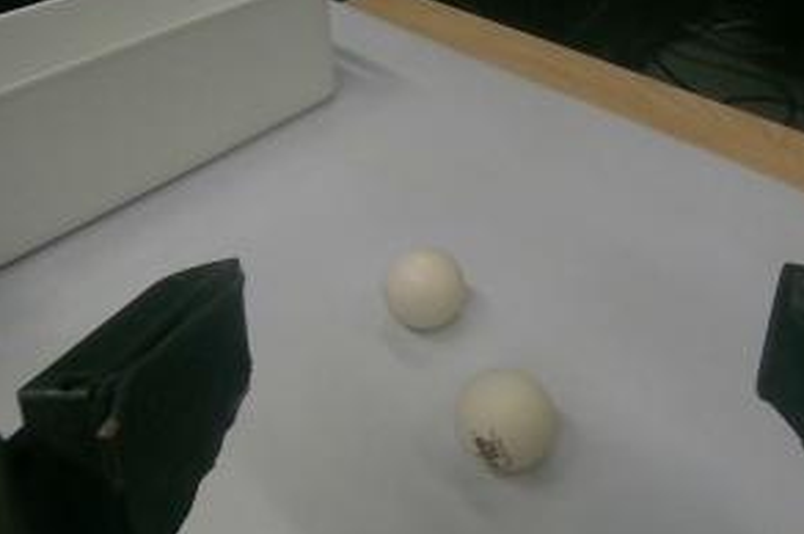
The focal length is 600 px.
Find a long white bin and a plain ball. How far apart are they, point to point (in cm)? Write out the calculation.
Long white bin: pixel (39, 111), depth ~ 30.1 cm
Plain ball: pixel (425, 287), depth ~ 27.2 cm
Offset in the image plane ~ 21.5 cm
Depth offset = 30.1 - 27.2 = 2.9 cm
Distance = sqrt(offset in the image plane**2 + depth offset**2) = sqrt(21.5**2 + 2.9**2) = 21.7 cm
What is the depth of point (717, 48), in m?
1.839
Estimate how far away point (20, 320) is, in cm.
30.7
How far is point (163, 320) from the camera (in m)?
0.065
